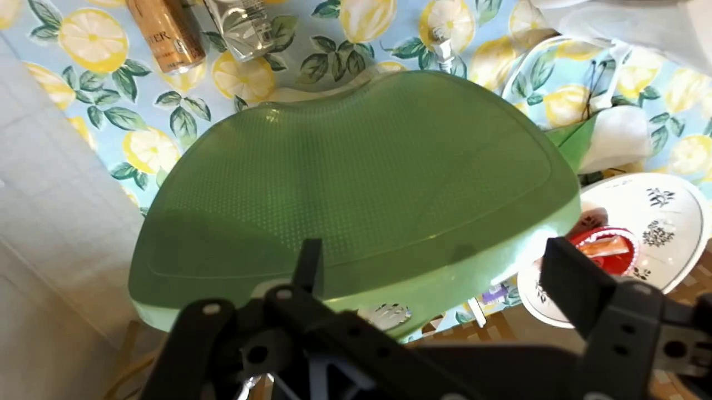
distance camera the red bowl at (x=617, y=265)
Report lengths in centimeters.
The camera sees the red bowl at (x=617, y=265) at a depth of 72.6 centimeters.
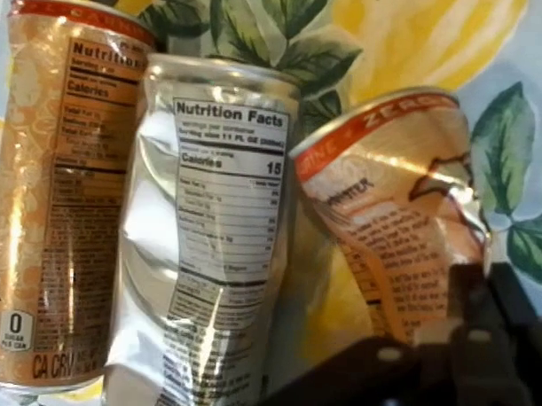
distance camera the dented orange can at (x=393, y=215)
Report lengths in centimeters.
The camera sees the dented orange can at (x=393, y=215) at a depth of 17.1 centimeters.
